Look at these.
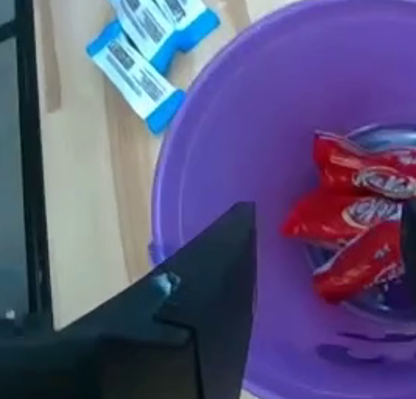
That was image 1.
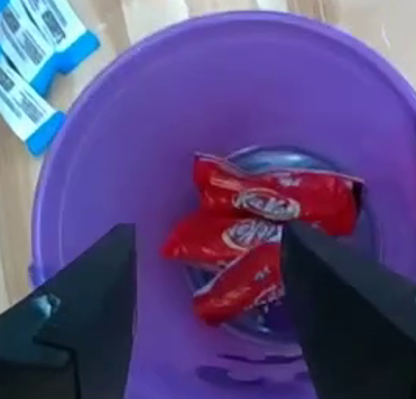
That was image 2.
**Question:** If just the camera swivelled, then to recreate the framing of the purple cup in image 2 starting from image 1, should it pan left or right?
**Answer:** right

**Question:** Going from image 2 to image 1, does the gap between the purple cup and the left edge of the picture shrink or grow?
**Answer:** grow

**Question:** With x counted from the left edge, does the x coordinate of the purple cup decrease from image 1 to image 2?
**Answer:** yes

